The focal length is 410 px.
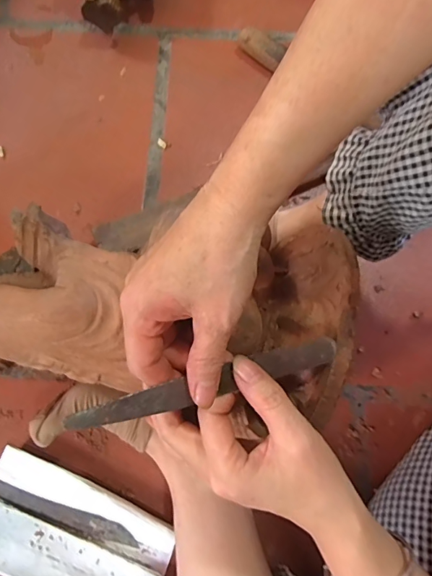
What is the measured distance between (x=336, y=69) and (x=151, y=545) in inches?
18.47

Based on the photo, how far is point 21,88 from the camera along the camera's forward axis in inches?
22.66

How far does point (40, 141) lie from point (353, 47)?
494 millimetres

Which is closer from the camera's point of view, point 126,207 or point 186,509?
point 186,509

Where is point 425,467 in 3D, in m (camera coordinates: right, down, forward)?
(0.205, 0.175, 0.422)

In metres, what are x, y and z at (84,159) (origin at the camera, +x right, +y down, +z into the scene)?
(-0.182, -0.178, 0.555)

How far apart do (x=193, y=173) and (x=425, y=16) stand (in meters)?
0.400

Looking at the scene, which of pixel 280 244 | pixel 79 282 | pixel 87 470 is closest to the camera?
pixel 79 282

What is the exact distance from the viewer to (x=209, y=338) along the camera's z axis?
9.05 inches

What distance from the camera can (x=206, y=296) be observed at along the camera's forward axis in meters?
0.221

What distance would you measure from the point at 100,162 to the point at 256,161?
41.0 cm

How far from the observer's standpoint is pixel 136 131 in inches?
22.49

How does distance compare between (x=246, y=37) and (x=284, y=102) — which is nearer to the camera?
(x=284, y=102)

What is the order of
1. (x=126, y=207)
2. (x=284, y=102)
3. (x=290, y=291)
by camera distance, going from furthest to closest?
(x=126, y=207) > (x=290, y=291) > (x=284, y=102)

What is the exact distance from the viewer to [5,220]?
0.520 meters

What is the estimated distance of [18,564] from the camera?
1.401 ft

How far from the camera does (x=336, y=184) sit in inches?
15.03

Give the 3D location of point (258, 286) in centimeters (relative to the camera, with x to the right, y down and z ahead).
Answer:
(3.1, -0.1, 30.1)

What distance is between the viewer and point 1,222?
519mm

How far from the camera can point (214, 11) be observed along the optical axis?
63.9 cm

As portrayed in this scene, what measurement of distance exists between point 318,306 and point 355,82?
159 millimetres

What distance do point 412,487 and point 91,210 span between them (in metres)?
0.476

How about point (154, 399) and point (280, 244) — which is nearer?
point (154, 399)
